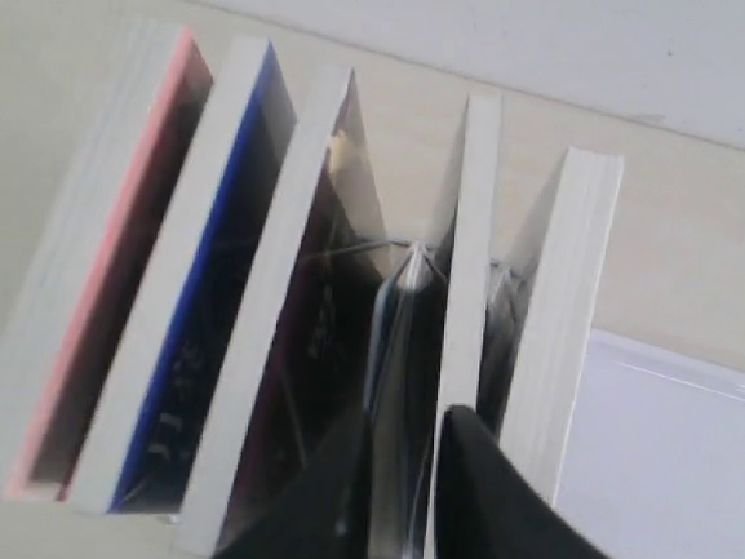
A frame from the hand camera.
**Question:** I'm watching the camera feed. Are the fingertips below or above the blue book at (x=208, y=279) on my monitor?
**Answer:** Below

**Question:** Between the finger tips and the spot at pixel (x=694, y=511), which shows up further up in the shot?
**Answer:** The finger tips

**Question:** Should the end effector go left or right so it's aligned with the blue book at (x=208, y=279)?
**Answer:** Left

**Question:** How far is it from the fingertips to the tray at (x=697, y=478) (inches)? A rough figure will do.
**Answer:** 12 in

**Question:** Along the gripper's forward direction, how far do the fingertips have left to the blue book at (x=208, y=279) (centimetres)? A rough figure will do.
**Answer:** 8 cm

